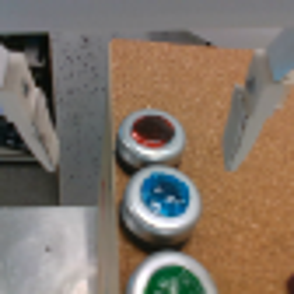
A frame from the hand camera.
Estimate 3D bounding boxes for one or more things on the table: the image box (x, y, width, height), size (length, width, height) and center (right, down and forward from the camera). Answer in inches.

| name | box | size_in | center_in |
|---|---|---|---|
| silver jar with blue top | [122, 164, 78, 81] | [2.6, 2.5, 1.7] | [0.5, 2.2, 12.8] |
| silver jar with red top | [116, 108, 70, 60] | [2.6, 2.5, 1.7] | [0.2, -0.1, 14.6] |

